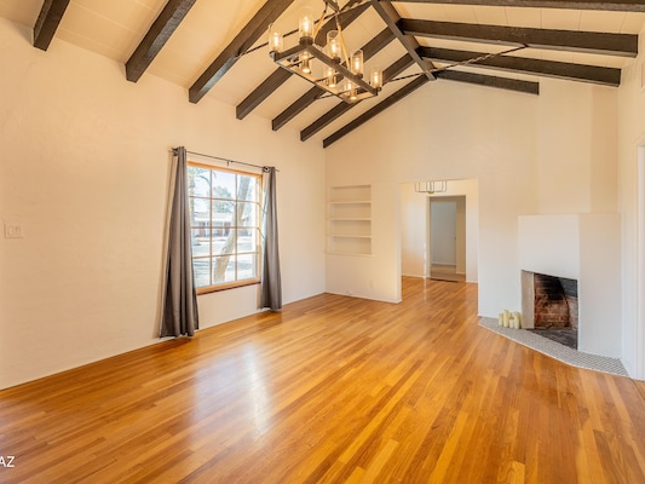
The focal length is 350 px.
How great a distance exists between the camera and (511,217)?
4.98 metres

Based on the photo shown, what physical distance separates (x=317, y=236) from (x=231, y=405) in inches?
169

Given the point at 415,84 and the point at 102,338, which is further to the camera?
the point at 415,84

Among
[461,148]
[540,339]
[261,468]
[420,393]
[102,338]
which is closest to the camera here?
[261,468]

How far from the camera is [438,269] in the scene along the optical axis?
10014mm

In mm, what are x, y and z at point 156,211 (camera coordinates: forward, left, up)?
(3787, 1877, 346)

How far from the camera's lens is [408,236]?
9009 mm

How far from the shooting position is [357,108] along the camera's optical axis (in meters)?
5.88

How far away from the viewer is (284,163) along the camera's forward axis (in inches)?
225

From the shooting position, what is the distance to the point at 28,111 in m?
2.76

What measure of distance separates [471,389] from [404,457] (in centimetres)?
114

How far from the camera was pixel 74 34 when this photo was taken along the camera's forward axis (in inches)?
116

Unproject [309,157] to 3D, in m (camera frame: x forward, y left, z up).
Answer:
(6.32, 0.26, 1.54)

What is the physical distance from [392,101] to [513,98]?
1.75 meters

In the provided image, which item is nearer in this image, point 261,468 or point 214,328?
point 261,468

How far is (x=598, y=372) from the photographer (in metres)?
3.28

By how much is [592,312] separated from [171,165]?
476 cm

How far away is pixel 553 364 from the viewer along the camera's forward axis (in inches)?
135

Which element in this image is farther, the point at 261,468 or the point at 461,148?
the point at 461,148

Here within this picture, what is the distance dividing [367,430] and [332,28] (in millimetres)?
3897

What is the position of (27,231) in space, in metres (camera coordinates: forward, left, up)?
(2.78, 2.50, 0.09)

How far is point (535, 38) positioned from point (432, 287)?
502cm

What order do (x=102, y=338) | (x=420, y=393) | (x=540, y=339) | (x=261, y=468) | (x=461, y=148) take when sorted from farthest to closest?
(x=461, y=148), (x=540, y=339), (x=102, y=338), (x=420, y=393), (x=261, y=468)
